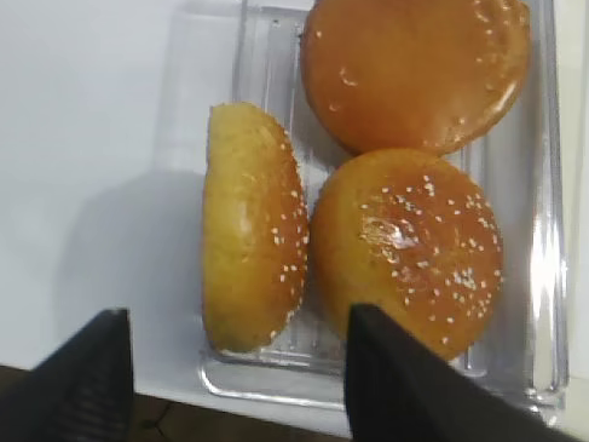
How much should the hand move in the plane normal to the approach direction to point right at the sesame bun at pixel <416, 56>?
Right 78 mm; up 48 mm.
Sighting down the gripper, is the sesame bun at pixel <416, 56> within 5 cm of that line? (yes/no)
No.
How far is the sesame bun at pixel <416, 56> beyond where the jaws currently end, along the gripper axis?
160 mm.
